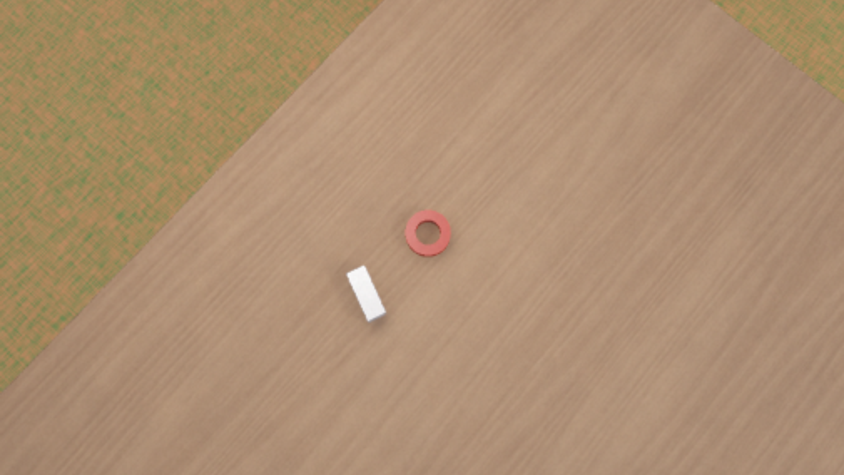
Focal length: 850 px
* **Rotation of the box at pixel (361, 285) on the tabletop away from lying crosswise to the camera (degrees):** 64
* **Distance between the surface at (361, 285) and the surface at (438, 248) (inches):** 4.2
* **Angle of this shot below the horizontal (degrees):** 81
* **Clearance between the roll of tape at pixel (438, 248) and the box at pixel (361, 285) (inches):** 2.4
